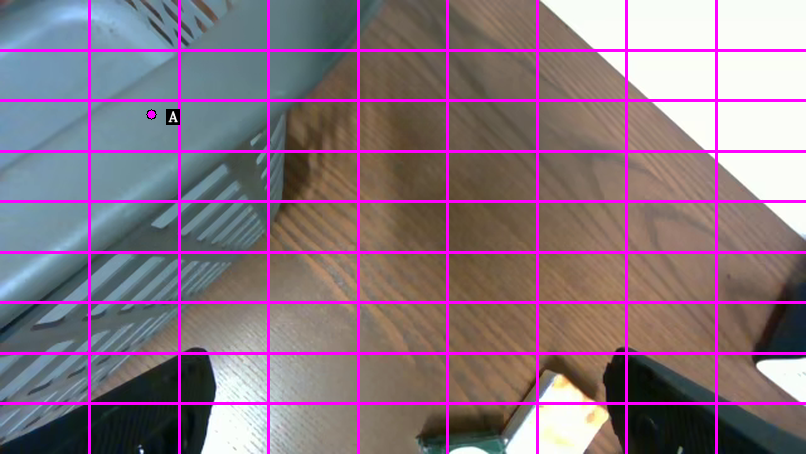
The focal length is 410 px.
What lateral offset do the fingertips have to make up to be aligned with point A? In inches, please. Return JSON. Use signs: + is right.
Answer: {"right_in": -1.9}
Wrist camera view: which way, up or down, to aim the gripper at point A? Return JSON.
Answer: {"estimate": "up"}
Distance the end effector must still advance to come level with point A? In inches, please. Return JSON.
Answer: {"estimate_in": 0.4}
